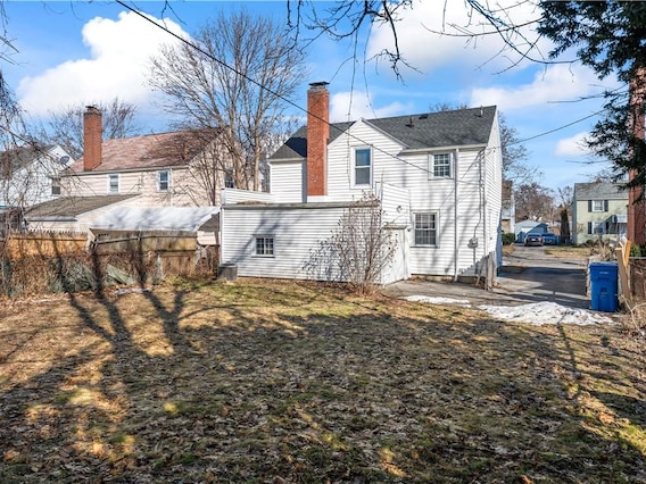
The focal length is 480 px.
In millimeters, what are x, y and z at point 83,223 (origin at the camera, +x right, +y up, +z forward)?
(-12458, 980, 24838)

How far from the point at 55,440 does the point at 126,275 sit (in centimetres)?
1191

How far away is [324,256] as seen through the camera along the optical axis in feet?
58.5

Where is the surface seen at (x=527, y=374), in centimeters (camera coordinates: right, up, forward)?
(292, -189, 690)

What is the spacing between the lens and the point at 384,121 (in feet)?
76.6

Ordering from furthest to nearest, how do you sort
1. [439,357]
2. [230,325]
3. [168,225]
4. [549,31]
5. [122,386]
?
[168,225]
[230,325]
[439,357]
[122,386]
[549,31]

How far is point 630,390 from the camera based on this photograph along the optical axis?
6.31 m

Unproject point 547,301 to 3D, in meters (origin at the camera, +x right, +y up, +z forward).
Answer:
(6.57, -1.74, 14.13)

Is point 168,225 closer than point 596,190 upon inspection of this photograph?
Yes

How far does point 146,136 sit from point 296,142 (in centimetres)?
1456

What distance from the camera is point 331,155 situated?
69.9 feet

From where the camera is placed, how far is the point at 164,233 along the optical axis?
59.1 ft

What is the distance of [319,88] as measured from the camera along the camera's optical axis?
846 inches

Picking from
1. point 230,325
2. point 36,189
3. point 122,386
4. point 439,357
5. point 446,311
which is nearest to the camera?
point 122,386

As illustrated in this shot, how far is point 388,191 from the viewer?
704 inches

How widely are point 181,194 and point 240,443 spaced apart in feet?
87.3

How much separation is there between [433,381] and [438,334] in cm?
322

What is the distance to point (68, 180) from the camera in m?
10.2

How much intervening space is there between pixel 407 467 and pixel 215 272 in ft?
52.5

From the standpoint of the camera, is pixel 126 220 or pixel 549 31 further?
pixel 126 220

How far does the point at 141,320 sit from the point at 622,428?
29.2 feet

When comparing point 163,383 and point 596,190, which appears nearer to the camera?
point 163,383

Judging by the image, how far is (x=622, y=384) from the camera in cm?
653
